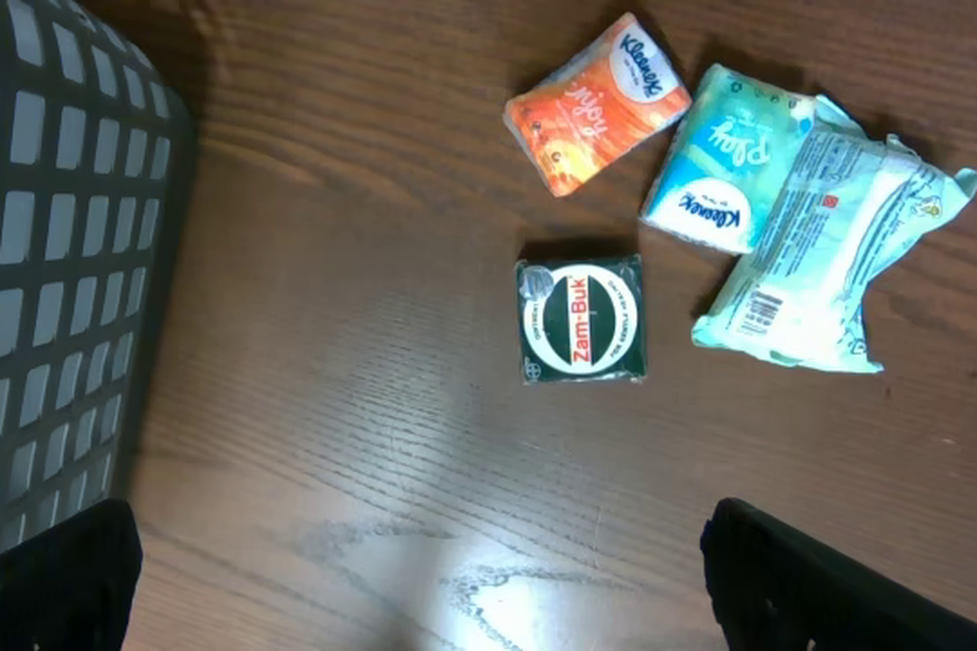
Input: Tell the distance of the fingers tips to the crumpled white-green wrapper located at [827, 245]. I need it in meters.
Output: 0.256
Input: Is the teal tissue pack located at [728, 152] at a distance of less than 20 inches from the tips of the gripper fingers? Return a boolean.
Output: True
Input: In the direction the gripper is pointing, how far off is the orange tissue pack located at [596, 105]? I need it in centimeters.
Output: 21.6
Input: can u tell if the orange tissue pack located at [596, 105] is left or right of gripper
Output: right
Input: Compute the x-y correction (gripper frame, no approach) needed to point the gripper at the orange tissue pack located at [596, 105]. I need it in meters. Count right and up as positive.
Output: (0.083, 0.045)
